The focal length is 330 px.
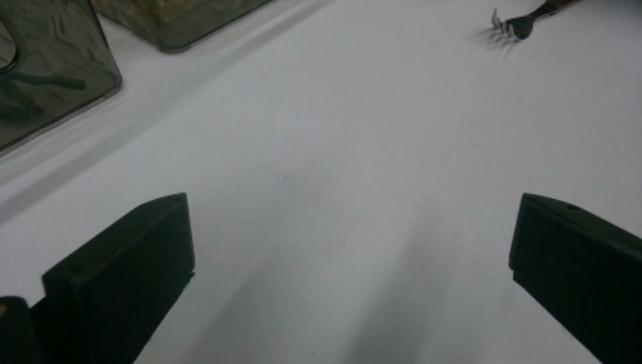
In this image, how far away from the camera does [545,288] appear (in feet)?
0.253

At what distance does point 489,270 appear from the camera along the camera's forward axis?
13.7cm

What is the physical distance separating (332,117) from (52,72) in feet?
0.416

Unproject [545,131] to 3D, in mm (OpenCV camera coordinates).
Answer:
(134, -31, 195)

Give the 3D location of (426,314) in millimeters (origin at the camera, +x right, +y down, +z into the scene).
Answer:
(40, 50, 123)

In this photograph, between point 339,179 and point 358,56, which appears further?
point 358,56

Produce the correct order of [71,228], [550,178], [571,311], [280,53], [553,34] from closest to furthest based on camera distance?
1. [571,311]
2. [71,228]
3. [550,178]
4. [280,53]
5. [553,34]

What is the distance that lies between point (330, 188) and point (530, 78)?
0.176m

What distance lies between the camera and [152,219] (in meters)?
0.070

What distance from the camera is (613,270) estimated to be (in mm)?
62

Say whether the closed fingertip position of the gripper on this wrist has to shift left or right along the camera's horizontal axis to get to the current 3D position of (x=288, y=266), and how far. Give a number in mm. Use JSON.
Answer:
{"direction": "left", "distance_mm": 22}

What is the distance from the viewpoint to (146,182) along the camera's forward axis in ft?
0.461

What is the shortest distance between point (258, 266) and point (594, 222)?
0.103 meters

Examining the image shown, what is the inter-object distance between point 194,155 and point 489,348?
0.474 ft

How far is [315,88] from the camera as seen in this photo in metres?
0.191

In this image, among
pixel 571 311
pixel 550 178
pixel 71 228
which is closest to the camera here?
pixel 571 311

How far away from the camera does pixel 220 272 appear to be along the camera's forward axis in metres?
0.123

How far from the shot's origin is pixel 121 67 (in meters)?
0.180

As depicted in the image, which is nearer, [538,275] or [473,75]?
[538,275]

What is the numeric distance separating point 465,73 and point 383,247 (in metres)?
0.147

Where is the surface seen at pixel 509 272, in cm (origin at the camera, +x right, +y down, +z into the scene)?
(7.9, 3.8, 13.8)

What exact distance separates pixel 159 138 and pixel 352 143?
93 mm

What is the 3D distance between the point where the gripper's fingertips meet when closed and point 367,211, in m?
0.035

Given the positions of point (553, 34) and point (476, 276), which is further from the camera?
point (553, 34)

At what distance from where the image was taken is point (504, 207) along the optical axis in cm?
15.8

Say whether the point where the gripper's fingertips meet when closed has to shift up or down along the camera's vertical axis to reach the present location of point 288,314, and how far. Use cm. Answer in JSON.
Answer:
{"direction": "down", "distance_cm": 4.0}

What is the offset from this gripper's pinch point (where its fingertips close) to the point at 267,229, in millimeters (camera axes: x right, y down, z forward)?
(-32, 12, 22)
